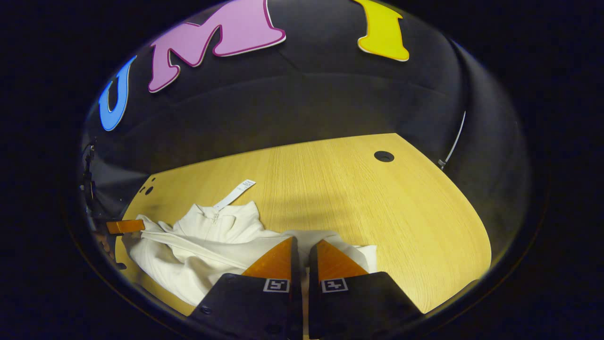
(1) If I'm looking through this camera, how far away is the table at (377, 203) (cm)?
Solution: 24.0 centimetres
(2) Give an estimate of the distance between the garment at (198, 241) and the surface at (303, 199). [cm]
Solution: 22.0 centimetres
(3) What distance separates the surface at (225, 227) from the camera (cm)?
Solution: 22.4 centimetres
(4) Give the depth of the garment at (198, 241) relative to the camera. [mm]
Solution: 196 millimetres
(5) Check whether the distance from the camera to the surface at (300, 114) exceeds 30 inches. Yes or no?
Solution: No
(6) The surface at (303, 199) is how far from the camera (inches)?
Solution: 10.9 inches
